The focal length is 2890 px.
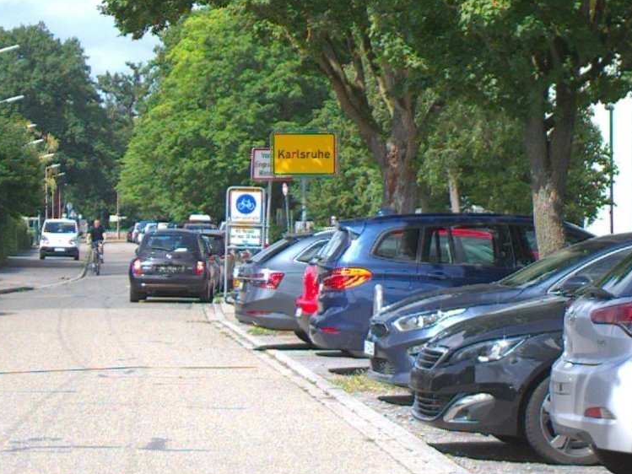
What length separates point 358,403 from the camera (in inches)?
972

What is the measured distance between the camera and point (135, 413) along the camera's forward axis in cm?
2275

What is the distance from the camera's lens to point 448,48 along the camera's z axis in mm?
26663

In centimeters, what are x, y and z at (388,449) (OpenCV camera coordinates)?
(48, 140, 1922)

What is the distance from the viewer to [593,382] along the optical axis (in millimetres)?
15867

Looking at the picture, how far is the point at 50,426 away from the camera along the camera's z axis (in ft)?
69.9

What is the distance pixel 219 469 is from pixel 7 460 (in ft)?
4.92

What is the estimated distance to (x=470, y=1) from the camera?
25.6 metres

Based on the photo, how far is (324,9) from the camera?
38.9 meters

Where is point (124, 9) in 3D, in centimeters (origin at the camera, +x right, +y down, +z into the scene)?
(-274, -324, 4132)

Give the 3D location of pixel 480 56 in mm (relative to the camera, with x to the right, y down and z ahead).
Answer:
(1489, -1625, 26451)

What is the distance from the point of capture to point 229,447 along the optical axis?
19393 millimetres

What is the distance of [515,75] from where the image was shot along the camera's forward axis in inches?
1026
